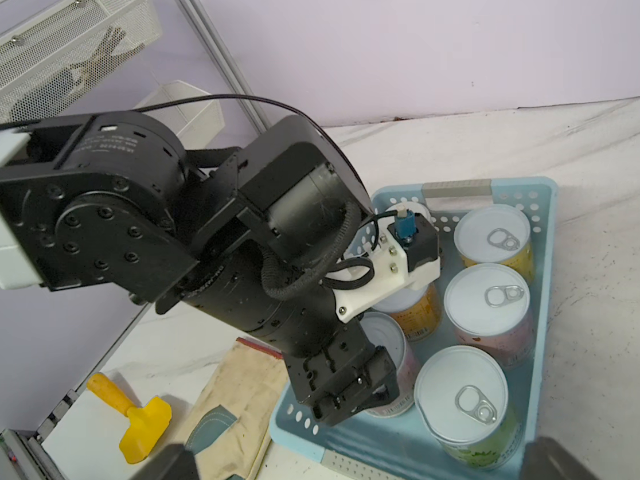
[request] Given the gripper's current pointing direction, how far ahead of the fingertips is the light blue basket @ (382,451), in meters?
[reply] That'd be 0.183 m.
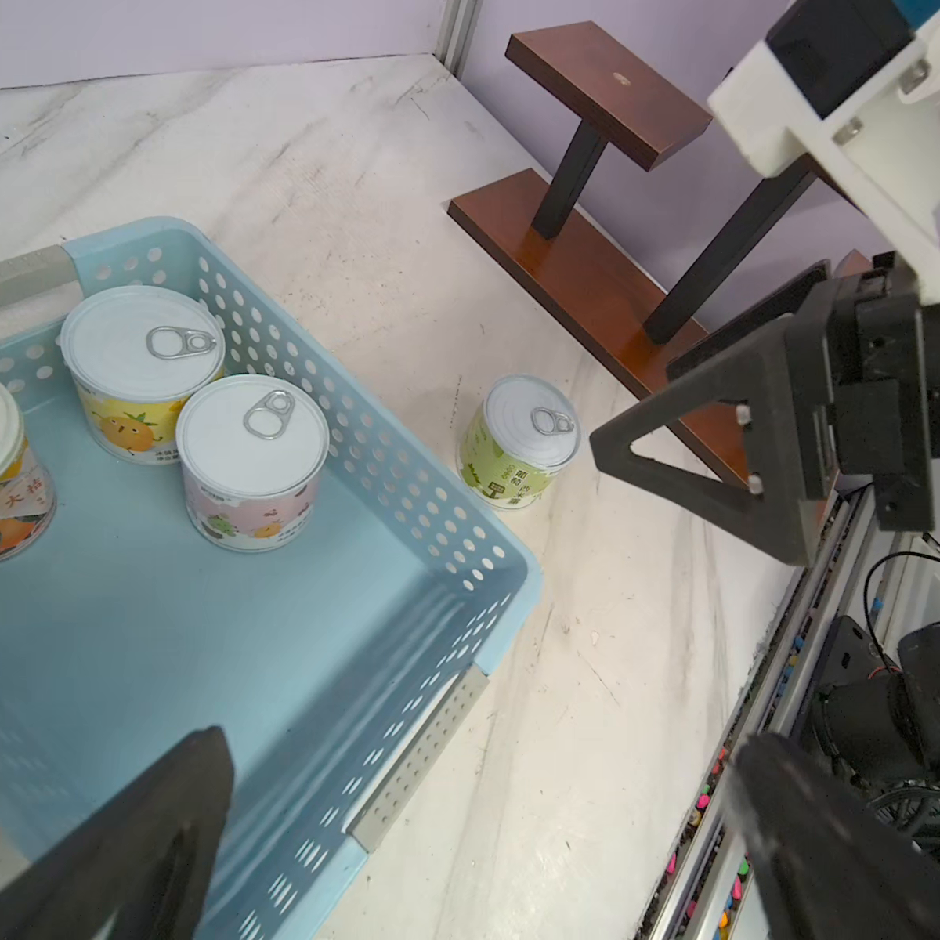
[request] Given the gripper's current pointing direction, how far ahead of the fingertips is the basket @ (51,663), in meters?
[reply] That'd be 0.124 m.
